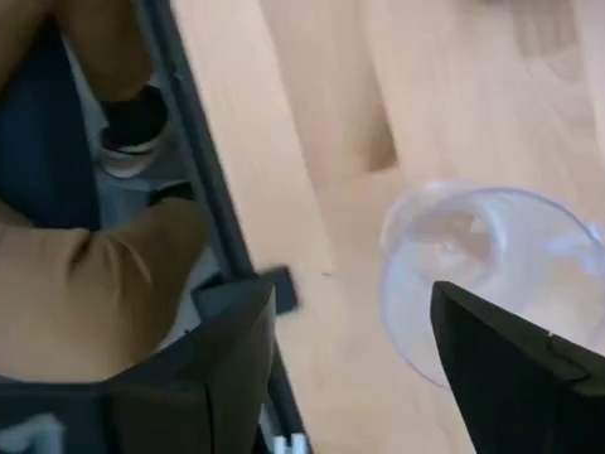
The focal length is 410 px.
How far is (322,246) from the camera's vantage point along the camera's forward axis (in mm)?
222

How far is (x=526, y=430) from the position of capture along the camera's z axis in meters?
0.065

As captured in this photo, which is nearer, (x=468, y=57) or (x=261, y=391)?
(x=261, y=391)

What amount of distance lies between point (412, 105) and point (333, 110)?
0.130 feet

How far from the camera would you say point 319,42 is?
0.204 meters

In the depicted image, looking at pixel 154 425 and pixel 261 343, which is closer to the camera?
pixel 154 425

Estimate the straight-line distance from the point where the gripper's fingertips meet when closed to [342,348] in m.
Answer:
0.133

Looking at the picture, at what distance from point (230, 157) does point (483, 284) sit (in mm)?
151

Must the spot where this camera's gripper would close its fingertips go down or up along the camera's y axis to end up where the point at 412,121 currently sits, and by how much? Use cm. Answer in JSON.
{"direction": "up", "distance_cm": 7.2}

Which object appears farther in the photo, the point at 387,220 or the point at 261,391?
the point at 387,220

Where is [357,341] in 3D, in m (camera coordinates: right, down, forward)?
(0.031, 0.064, 0.230)

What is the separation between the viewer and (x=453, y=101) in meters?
0.199

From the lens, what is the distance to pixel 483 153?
0.201 m

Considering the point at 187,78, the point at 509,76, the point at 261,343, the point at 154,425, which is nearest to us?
the point at 154,425

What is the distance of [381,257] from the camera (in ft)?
0.716

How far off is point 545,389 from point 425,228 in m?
0.156

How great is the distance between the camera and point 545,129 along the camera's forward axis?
19.4 cm

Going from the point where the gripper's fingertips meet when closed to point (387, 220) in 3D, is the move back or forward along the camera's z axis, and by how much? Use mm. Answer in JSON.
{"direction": "forward", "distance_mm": 105}

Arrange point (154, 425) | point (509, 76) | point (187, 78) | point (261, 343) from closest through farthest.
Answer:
1. point (154, 425)
2. point (261, 343)
3. point (509, 76)
4. point (187, 78)

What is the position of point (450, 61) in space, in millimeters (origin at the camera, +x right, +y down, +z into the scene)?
(72, -80, 196)

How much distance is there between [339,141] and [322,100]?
0.023 m

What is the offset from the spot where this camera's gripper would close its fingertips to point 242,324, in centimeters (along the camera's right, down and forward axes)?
(-2.5, 0.0, -3.0)

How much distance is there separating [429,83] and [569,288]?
0.127 m

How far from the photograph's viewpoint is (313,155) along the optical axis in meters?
0.214

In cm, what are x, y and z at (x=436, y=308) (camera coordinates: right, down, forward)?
(3.4, 2.0, 10.1)

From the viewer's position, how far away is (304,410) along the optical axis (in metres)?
0.243

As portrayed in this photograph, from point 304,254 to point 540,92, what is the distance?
0.142 metres
